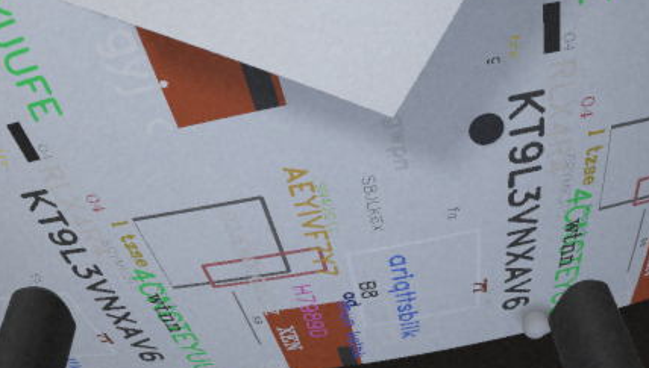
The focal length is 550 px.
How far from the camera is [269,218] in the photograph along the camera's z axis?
0.41 meters

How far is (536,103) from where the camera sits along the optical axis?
35.6cm

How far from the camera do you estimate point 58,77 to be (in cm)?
32.4

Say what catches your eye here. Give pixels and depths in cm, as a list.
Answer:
- bulb [536,324]: 49.4 cm
- coin [485,129]: 36.6 cm

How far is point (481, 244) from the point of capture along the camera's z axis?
444 millimetres

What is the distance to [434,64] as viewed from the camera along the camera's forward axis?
1.095 feet
